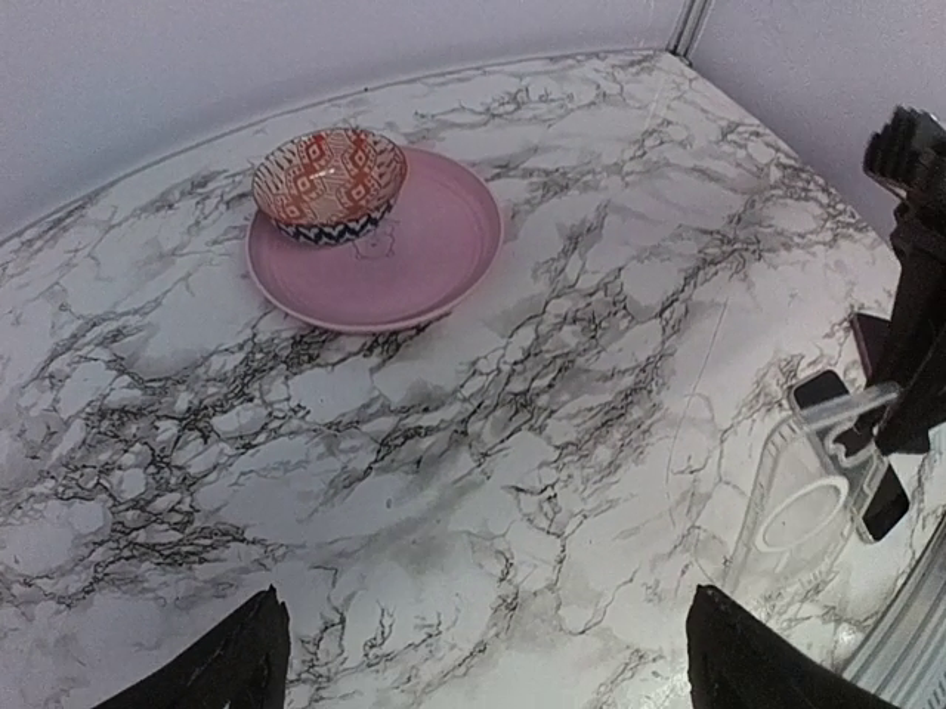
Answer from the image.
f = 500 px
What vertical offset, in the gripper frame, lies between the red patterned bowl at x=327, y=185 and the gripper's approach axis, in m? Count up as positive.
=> 0.063
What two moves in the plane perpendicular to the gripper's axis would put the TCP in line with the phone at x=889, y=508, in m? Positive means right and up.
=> (0.335, -0.149)
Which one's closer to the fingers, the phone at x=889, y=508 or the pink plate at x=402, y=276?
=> pink plate
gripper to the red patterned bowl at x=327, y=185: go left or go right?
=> left
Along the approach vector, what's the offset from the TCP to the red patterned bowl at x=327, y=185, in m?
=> 0.352
